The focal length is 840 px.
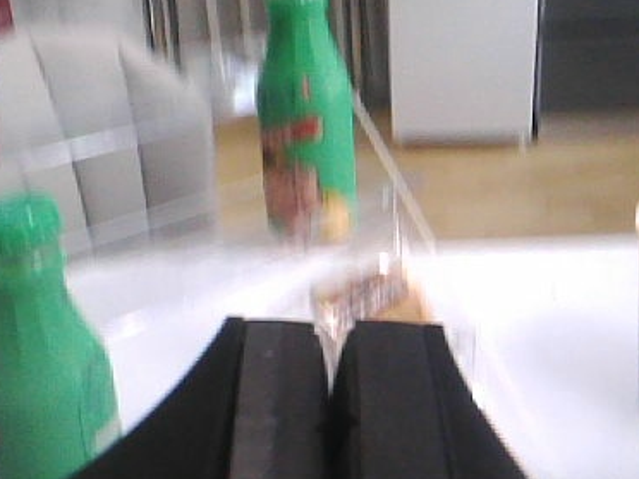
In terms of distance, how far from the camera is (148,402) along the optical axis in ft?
2.501

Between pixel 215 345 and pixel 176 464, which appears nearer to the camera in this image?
pixel 176 464

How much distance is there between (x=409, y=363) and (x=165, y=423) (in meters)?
0.029

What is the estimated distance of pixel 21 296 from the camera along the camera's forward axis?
39.2 cm

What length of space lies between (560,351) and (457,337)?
227 mm

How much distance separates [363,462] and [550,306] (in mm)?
817

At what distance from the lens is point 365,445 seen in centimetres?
8.5

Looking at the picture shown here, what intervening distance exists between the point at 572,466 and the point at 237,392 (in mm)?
622

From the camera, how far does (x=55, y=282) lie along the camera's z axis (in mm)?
401

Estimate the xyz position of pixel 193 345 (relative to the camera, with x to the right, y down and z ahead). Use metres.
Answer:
(-0.125, 0.105, 0.845)

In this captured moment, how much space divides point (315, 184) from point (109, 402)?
0.204 m

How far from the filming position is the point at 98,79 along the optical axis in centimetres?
157.0

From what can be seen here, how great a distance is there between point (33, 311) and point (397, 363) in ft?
1.083

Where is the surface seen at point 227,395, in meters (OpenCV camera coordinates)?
(-0.010, 0.017, 0.094)

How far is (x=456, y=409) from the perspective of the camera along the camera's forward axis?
0.305 ft

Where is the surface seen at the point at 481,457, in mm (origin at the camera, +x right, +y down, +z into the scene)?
(16, 22, 86)

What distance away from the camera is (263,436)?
0.089 metres

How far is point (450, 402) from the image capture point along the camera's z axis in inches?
3.71

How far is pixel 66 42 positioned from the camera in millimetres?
1515
